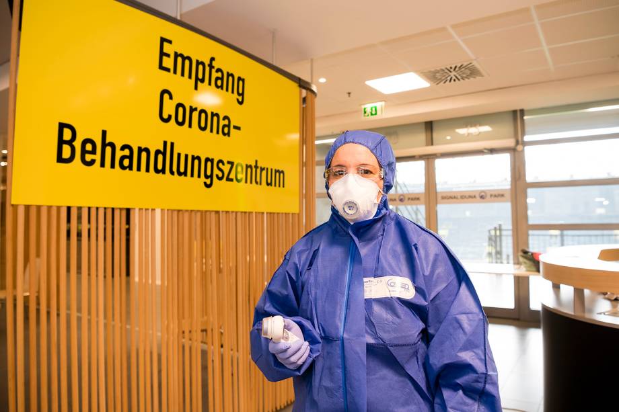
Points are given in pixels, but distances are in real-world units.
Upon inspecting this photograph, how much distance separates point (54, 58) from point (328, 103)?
4774mm

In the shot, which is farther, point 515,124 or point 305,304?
point 515,124

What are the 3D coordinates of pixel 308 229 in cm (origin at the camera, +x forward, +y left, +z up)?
(340, 1, -20)

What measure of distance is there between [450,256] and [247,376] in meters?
1.99

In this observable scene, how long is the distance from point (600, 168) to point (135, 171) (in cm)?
594

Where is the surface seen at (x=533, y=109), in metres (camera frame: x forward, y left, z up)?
(5.86, -3.28, 1.41)

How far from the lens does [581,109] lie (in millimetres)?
5543

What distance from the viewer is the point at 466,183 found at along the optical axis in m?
6.53

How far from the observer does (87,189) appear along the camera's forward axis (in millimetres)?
1851

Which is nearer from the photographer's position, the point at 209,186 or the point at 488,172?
the point at 209,186

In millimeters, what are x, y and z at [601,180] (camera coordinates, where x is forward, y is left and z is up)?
(5418, -3952, 346)

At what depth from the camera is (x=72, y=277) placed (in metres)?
1.87

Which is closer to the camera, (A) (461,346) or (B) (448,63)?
(A) (461,346)

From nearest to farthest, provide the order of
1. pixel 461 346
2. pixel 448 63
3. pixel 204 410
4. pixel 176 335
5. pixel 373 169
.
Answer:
pixel 461 346 → pixel 373 169 → pixel 176 335 → pixel 204 410 → pixel 448 63

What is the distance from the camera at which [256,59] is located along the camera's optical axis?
286 centimetres

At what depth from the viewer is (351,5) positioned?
2746 mm

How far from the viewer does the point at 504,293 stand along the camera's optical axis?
20.5ft

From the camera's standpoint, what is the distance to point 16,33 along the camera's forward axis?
165 centimetres

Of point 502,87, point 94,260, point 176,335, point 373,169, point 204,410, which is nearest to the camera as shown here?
point 373,169

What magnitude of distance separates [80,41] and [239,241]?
1451 mm

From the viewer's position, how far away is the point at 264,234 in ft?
9.73

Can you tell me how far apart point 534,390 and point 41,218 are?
402 cm

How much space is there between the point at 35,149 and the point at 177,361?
1329 millimetres
